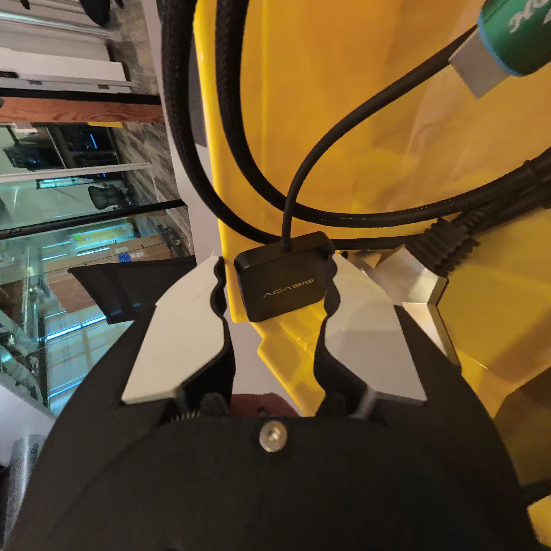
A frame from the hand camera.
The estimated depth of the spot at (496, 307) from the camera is 12 cm.
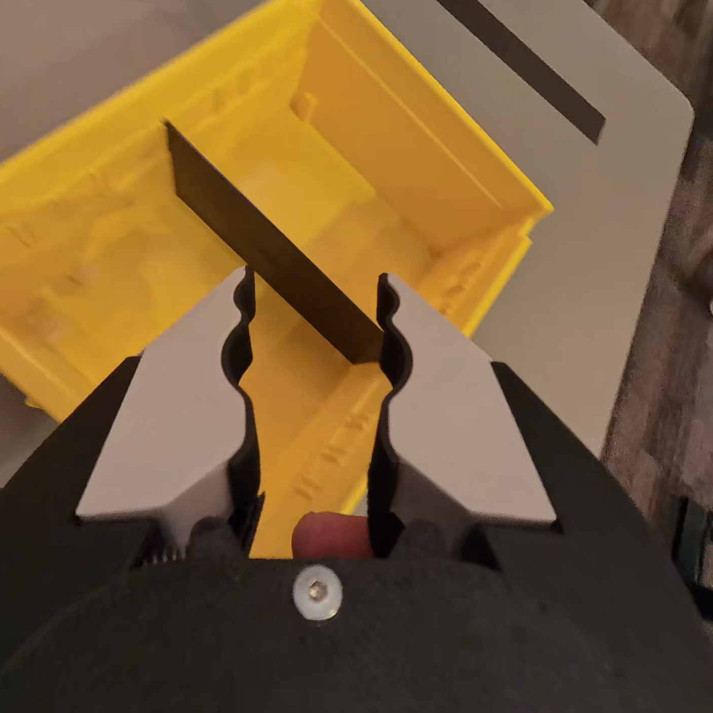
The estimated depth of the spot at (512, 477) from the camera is 7 cm.
